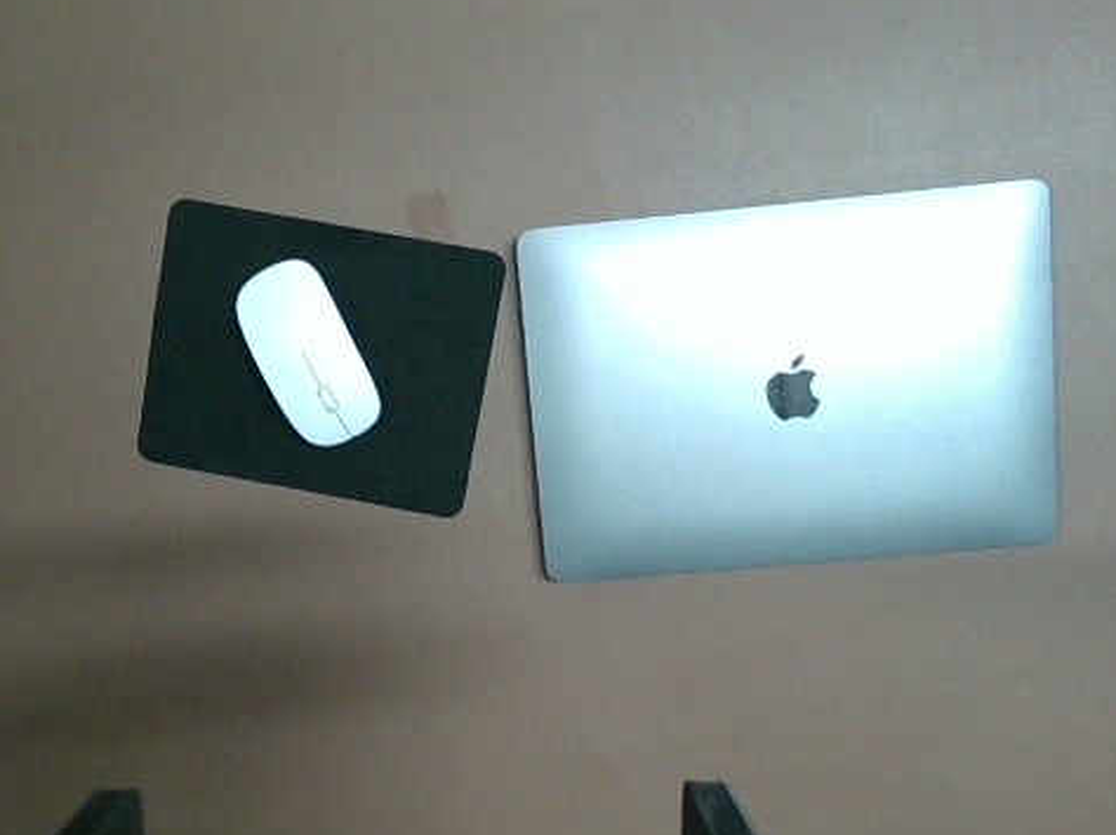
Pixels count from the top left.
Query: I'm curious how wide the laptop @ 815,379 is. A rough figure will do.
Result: 0.21 m.
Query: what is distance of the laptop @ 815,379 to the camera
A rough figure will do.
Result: 0.53 m.
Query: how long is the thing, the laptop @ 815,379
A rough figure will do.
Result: 0.30 m.
